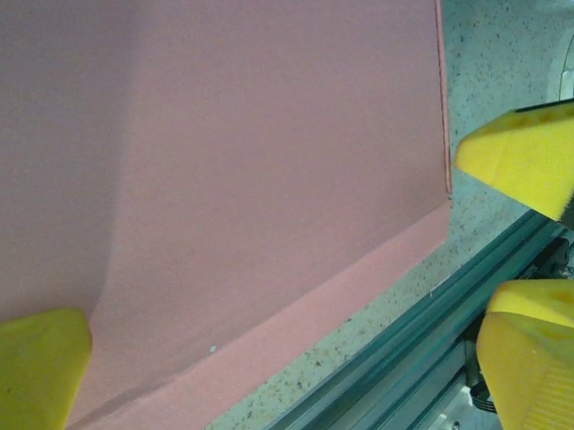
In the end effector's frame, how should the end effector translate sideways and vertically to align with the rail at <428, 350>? 10.2 cm right, 15.0 cm down
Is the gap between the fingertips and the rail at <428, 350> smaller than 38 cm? yes
